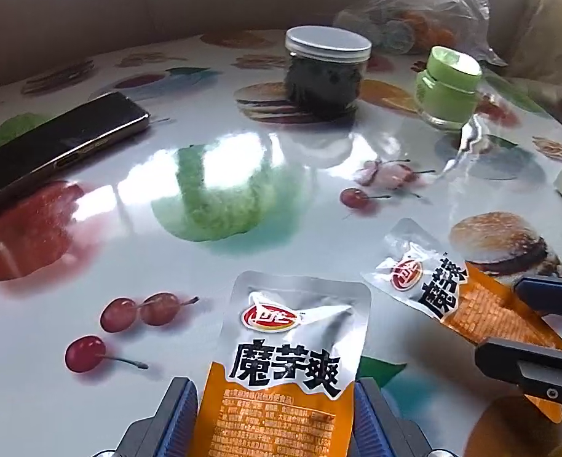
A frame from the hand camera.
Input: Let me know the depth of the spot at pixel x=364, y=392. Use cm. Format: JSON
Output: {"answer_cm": 10.3}
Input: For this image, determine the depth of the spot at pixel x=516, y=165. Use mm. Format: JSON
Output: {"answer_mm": 292}
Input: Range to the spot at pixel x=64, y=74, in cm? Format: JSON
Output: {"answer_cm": 36.6}
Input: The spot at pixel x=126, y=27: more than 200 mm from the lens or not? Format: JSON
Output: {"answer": true}
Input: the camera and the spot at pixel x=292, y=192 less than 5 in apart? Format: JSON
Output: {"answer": false}
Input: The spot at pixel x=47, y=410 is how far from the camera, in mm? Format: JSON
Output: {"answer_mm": 127}
